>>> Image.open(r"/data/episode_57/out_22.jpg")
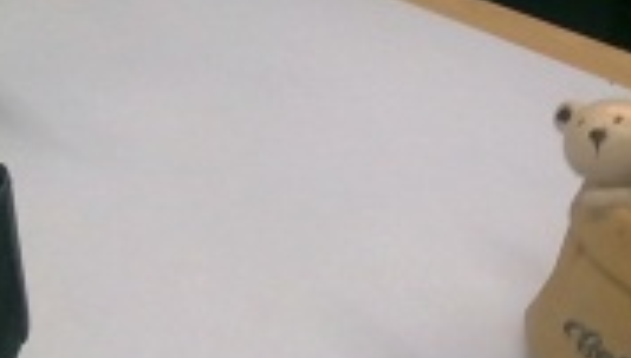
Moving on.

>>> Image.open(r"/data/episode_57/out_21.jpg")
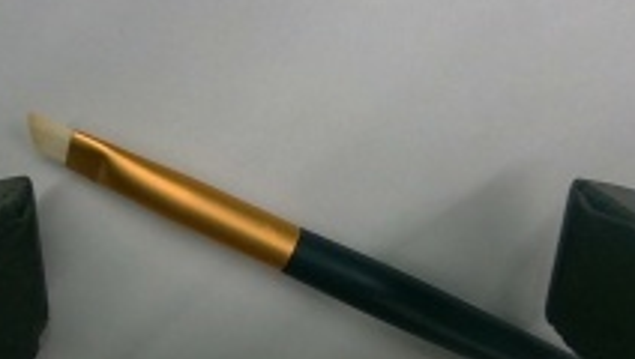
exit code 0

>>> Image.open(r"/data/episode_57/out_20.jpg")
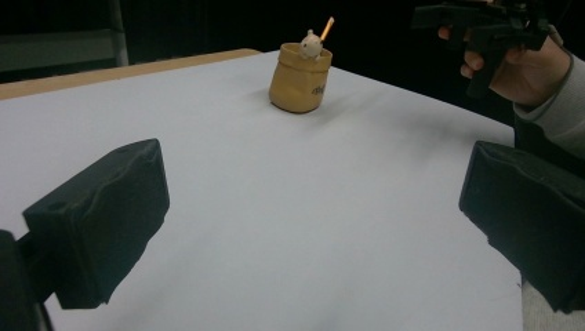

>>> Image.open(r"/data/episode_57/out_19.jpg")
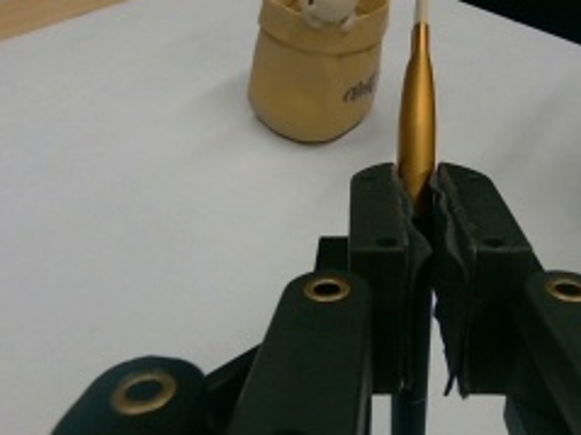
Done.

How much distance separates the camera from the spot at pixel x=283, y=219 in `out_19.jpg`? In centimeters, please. 28.5 centimeters or so.
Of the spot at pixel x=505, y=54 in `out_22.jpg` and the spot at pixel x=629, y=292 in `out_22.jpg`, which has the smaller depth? The closer one is the spot at pixel x=629, y=292 in `out_22.jpg`.
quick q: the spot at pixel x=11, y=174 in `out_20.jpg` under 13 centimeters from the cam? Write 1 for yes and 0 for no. 0
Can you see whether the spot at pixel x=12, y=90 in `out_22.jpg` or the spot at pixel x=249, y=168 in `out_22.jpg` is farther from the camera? I think the spot at pixel x=12, y=90 in `out_22.jpg`.
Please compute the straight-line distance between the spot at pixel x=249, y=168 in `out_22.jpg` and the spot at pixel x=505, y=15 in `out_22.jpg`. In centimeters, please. Approximately 33.5 centimeters.
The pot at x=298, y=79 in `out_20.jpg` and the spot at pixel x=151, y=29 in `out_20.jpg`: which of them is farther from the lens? The spot at pixel x=151, y=29 in `out_20.jpg`, I'd say.
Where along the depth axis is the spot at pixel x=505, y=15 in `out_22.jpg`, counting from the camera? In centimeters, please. It's 62.3 centimeters away.
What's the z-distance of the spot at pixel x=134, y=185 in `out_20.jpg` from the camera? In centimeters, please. I'd say 6.6 centimeters.
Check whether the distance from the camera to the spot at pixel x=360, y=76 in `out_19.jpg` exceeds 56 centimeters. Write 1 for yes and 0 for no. 0
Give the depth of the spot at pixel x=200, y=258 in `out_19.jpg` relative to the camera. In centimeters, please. The camera is 26.5 centimeters from the spot at pixel x=200, y=258 in `out_19.jpg`.
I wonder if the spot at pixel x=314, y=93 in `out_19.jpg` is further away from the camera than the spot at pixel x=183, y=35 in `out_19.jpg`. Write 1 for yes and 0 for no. 0
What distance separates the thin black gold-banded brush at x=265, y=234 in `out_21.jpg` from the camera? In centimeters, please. 9.8 centimeters from the camera.
